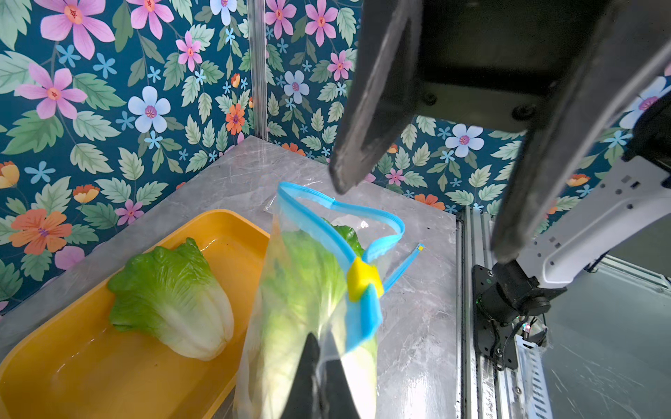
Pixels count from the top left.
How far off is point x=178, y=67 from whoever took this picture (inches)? 19.6 in.
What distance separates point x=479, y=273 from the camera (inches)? 21.5 in.
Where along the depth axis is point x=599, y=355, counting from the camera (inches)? 17.4 in.
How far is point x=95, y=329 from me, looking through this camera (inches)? 14.1 in.
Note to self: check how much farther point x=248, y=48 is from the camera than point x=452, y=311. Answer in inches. 6.4 in.
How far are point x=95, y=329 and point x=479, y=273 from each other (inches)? 29.1 in.
